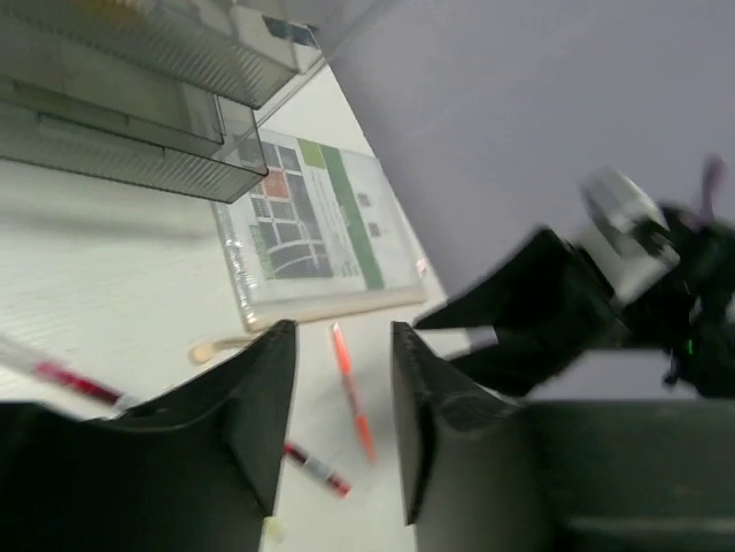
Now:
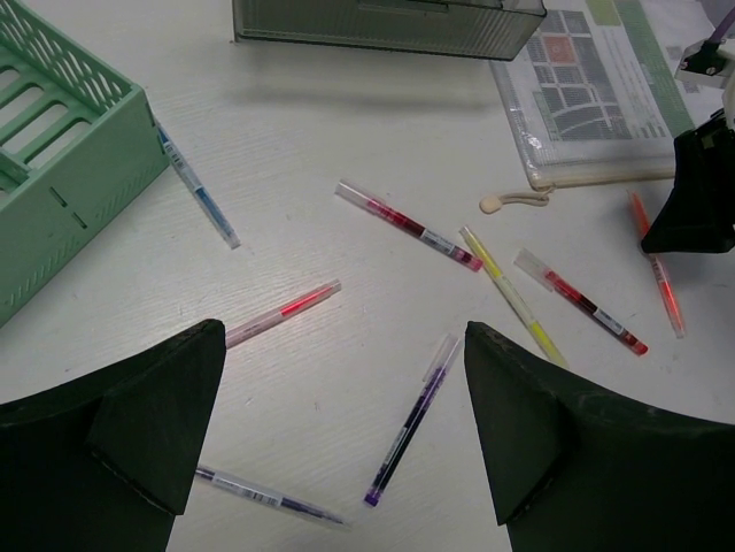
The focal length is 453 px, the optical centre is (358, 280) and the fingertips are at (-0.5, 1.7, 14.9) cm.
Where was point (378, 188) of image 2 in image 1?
[56, 342]
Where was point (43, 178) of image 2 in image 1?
out of view
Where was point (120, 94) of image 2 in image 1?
out of view
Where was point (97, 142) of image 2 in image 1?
out of view
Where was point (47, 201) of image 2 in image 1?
out of view
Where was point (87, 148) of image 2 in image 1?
out of view
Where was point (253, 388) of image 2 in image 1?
out of view
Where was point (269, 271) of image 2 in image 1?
out of view
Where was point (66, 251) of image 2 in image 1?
out of view
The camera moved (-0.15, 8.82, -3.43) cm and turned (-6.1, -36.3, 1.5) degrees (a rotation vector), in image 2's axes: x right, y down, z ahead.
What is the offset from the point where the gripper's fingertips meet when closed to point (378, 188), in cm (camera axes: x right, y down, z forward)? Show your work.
Match in image 1: (56, 342)
Lens distortion: small
Without the rotation = (56, 342) rotated by (6.1, 36.3, -1.5) degrees = (381, 289)
Parallax in y = 289 - 188 = 101 px
Pixels from centre = 289 - 280 = 9 px
Depth = (focal length × move down - pixels from centre × move ahead) / parallax = (453 × 8.82 - 9 × (-3.43)) / 101 = (3995.46 - (-30.87)) / 101 = 4026.33 / 101 = 39.9 cm
Right of the camera = (x - centre x) × depth / focal length = (378 - 358) × 39.9 / 453 = 1.8 cm
Down from the camera = (y - centre y) × depth / focal length = (188 - 280) × 39.9 / 453 = -8.1 cm
Offset = (right, down, depth) - fingertips = (1.8, -8.1, 39.9) - (-0.5, 1.7, 14.9) = (2.3, -9.8, 25.0) cm
Between the fingers? no
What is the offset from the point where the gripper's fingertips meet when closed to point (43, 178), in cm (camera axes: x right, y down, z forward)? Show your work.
Match in image 1: out of view, so can't triangulate
Estimated depth ≈ 25.3 cm
Right of the camera ≈ -17.9 cm
Down from the camera ≈ -5.8 cm
Offset = (right, down, depth) - fingertips = (-17.9, -5.8, 25.3) - (-0.5, 1.7, 14.9) = (-17.4, -7.5, 10.4) cm
Between the fingers? no
